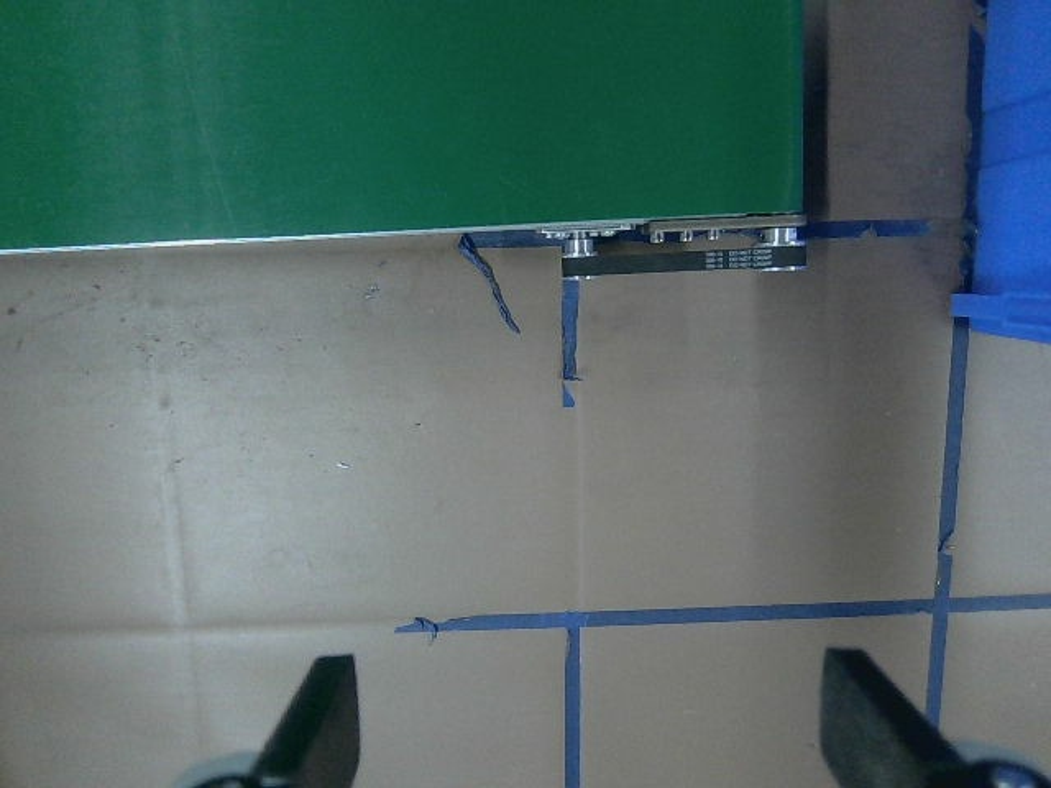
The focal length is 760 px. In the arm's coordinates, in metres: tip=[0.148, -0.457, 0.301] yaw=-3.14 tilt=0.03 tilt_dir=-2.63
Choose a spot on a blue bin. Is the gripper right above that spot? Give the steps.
Blue bin: pixel (1009, 304)
Going straight down, the gripper lands at: (536, 440)
Error right in the picture ≈ 0.251 m
Error up in the picture ≈ 0.078 m
Picture right, in the arm's axes = (cos(yaw), sin(yaw)) = (cos(-3.14), sin(-3.14)) = (-1.000, -0.002)
Picture up, in the arm's axes = (-sin(yaw), cos(yaw)) = (0.002, -1.000)
Move = error right · picture right + error up · picture up = 0.251 · (-1.000, -0.002) + 0.078 · (0.002, -1.000) = (-0.251, -0.079) m
Goal = tip + move = (0.148, -0.457) + (-0.251, -0.079) = (-0.103, -0.536) m
Length of the move = √((-0.251)² + (-0.079)²) = 0.263 m
Lined up (within 0.02 m)? 0.263 ≥ 0.02, so no
